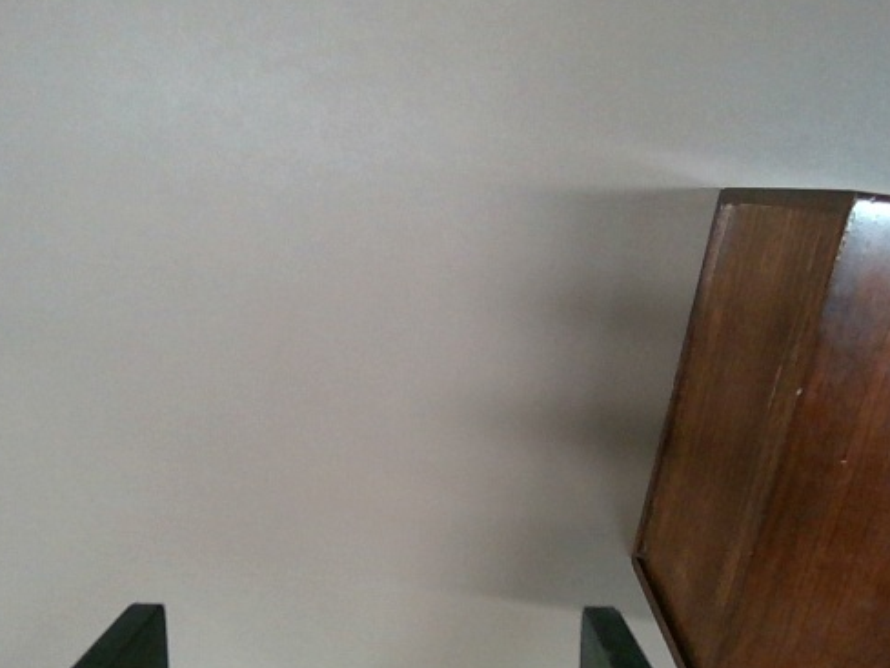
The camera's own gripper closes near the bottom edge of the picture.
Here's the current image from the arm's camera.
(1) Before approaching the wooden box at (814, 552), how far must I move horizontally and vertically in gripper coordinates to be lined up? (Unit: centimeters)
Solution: right 25.3, then down 6.8
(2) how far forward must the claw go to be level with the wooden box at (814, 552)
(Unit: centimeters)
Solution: 26.0
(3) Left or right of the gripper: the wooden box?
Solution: right
